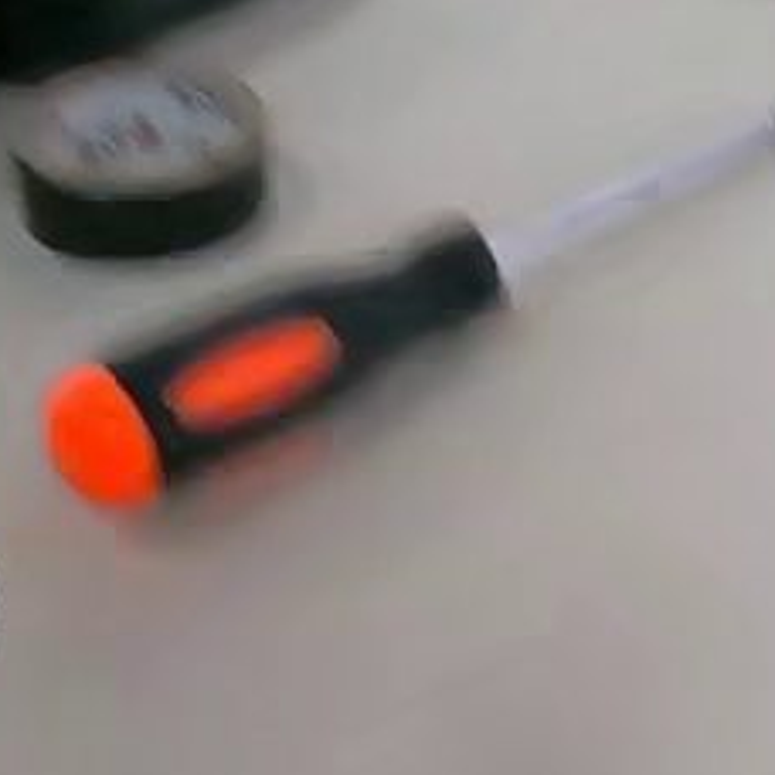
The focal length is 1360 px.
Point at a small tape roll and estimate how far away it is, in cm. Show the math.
Pixel: (141, 158)
Edge pixels: (15, 161), (263, 161)
Size in the image = 263 − 15 = 248 px
Physical size ≈ 4.8 cm
Depth = focal length × physical size / size in the image = 1360 × 4.8 / 248 = 26.3 cm
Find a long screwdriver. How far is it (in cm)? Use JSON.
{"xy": [141, 419], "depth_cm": 19.5}
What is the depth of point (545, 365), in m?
0.23
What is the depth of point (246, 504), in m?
0.21
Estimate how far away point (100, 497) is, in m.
0.20
